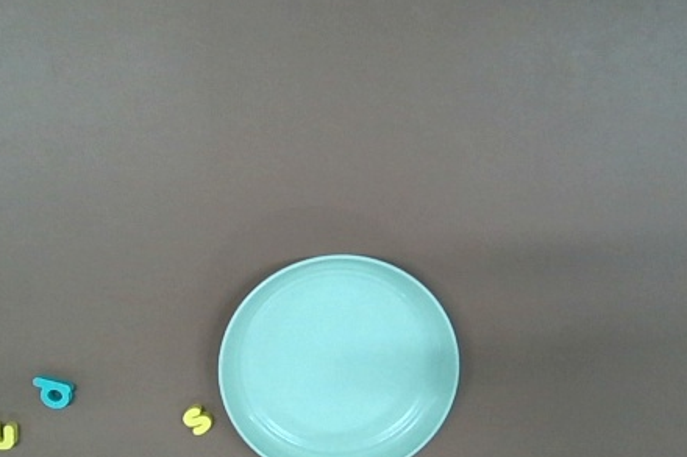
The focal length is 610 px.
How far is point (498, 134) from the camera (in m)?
0.48
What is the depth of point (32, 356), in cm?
50.5
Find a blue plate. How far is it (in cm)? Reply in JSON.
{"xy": [338, 364], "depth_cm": 51.1}
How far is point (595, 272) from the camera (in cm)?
50.5
